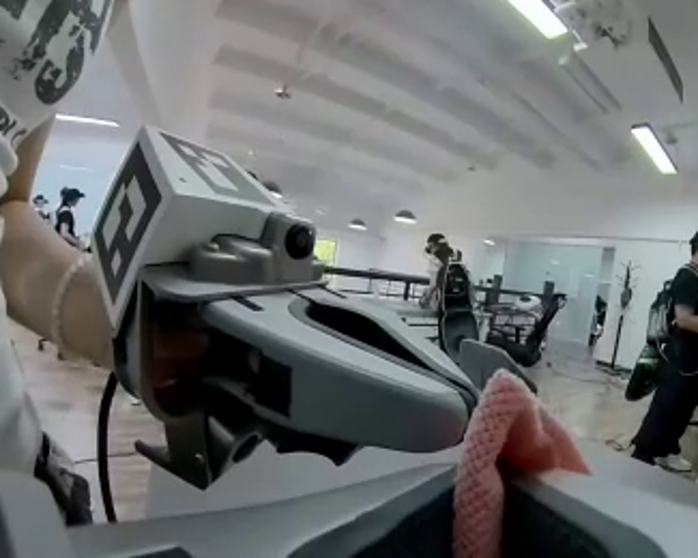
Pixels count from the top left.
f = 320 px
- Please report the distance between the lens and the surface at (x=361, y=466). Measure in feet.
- ~1.7 ft
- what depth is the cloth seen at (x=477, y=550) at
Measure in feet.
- ~0.2 ft
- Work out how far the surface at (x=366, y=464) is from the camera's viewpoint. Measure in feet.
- ~1.7 ft
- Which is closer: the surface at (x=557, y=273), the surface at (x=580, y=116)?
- the surface at (x=580, y=116)
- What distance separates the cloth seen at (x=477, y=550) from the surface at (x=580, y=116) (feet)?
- ~15.2 ft
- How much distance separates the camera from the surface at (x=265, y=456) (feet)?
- ~1.7 ft
